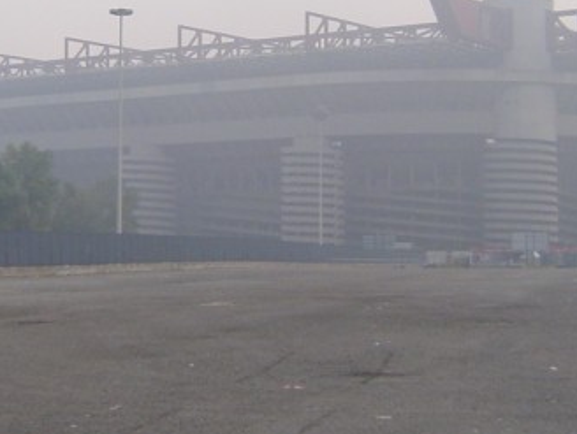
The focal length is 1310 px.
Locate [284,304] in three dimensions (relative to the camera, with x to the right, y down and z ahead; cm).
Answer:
(-11, 207, 3121)

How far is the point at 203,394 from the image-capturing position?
13.7 meters

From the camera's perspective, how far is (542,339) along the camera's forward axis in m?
20.2

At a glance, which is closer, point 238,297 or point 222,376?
point 222,376

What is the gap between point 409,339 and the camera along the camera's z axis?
20.4 meters

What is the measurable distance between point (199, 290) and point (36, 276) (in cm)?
2107

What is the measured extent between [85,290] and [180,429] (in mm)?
30790

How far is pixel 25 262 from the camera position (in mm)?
65695

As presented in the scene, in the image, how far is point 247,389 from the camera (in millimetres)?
14150

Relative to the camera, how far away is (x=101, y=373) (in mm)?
15643

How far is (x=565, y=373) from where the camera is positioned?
614 inches

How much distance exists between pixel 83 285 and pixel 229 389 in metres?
34.0

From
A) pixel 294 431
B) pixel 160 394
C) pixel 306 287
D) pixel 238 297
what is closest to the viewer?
pixel 294 431

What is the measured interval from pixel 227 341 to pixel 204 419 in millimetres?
8153

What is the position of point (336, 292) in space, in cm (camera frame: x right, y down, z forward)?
(142, 223, 3907)

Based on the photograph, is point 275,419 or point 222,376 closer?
point 275,419

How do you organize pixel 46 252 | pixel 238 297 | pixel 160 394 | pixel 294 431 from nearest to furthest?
pixel 294 431
pixel 160 394
pixel 238 297
pixel 46 252

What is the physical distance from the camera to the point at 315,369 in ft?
52.6

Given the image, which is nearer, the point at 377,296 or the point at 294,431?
the point at 294,431

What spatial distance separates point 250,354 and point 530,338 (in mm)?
4928

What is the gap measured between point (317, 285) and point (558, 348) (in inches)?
1071

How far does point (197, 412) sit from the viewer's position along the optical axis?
12.4 meters

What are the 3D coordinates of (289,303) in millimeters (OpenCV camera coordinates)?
(13, 2090, 32129)
